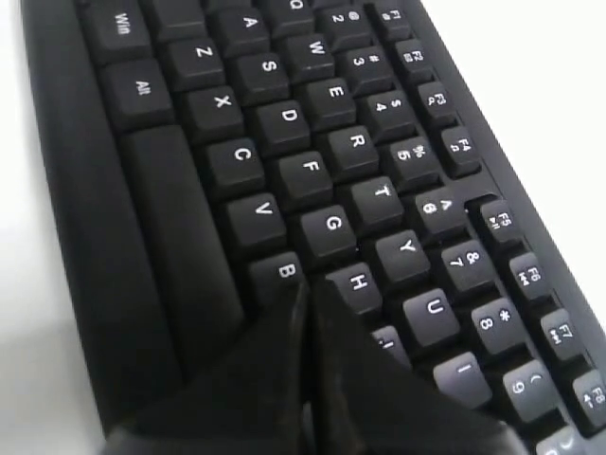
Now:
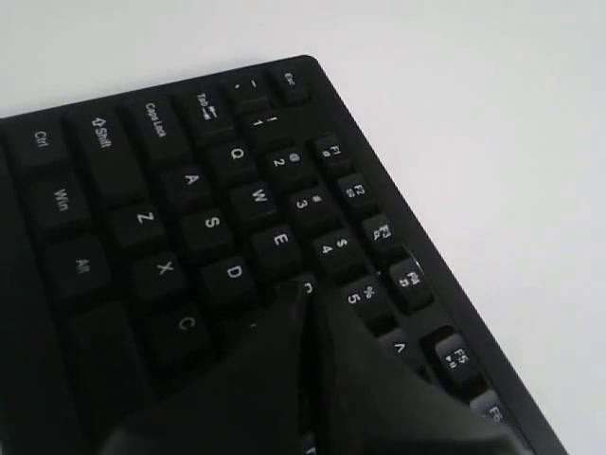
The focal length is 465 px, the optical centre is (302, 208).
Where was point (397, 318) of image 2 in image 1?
[445, 179]
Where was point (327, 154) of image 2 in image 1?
[386, 17]
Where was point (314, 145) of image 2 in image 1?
[374, 7]
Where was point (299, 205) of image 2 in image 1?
[356, 62]
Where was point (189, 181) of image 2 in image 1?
[248, 24]
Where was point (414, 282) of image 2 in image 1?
[466, 147]
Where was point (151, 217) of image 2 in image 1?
[209, 51]
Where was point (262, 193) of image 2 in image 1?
[320, 46]
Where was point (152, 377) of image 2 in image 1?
[209, 198]
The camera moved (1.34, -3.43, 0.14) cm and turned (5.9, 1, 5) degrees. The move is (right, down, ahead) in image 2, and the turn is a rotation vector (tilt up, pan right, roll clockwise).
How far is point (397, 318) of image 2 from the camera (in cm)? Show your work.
Match in image 1: (445, 179)
Lens distortion: small
With the camera's turn undone = (445, 179) rotated by (-5.9, -1, -5) degrees = (435, 215)
Shift in y = 215 - 318 = -103 px
Pixels from centre = 215 - 208 = 7 px
Depth = (focal length * move down - pixels from centre * move ahead) / shift = (465 * (-3.43) - 7 * 0.14) / (-103) = (-1594.95 - 0.98) / (-103) = -1595.93 / (-103) = 15.5 cm
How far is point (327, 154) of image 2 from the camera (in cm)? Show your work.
Match in image 1: (386, 17)
Lens distortion: small
With the camera's turn undone = (386, 17) rotated by (-5.9, -1, -5) degrees = (361, 65)
Shift in y = 65 - 154 = -89 px
Pixels from centre = 65 - 208 = -143 px
Depth = (focal length * move down - pixels from centre * move ahead) / shift = (465 * (-3.43) - (-143) * 0.14) / (-89) = (-1594.95 - (-20.02)) / (-89) = -1574.93 / (-89) = 17.7 cm
